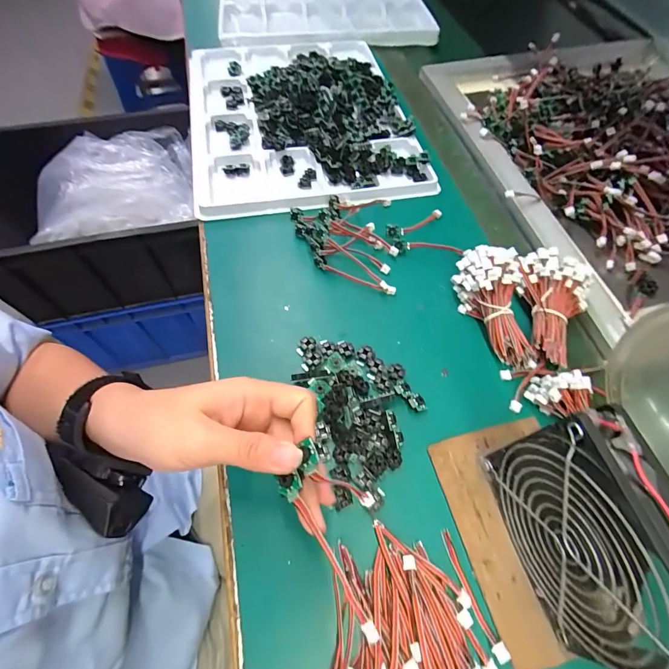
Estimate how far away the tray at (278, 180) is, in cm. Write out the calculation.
Edges: (192, 177), (438, 177)
Physical size ≈ 33.3 cm
Size in pixels = 438 − 192 = 246 px
Focal length ≈ 360 px
Distance from the camera = focal length × physical size ÷ size in pixels = 360 × 33.3 ÷ 246 = 48.7 cm
